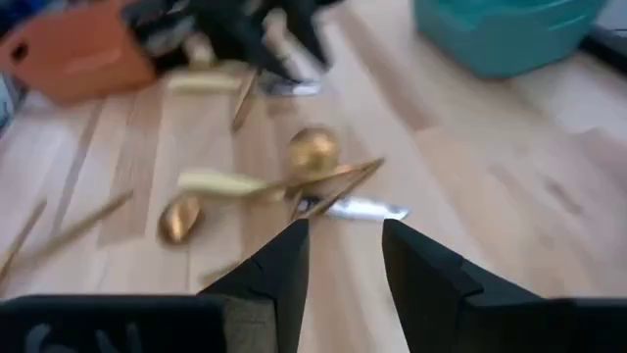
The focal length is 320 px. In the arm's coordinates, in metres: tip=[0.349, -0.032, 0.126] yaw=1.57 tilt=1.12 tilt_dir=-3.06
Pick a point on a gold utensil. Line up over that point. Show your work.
Gold utensil: at (21, 239)
Spot straight below the gripper: (370, 342)
Offset right in the picture ~ -0.317 m
Offset up in the picture ~ 0.098 m
Picture right, in the arm's axes = (cos(yaw), sin(yaw)) = (cos(1.57), sin(1.57)) = (0.001, 1.000)
Picture up, in the arm's axes = (-sin(yaw), cos(yaw)) = (-1.000, 0.001)
Move = offset right * picture right + offset up * picture up = -0.317 * (0.001, 1.000) + 0.098 * (-1.000, 0.001) = (-0.098, -0.317) m
Target = tip + move = (0.349, -0.032) + (-0.098, -0.317) = (0.251, -0.349) m
Length of the move = sqrt((-0.098)**2 + (-0.317)**2) = 0.332 m
Already lined up (within 0.02 m)? 0.332 >= 0.02, so no
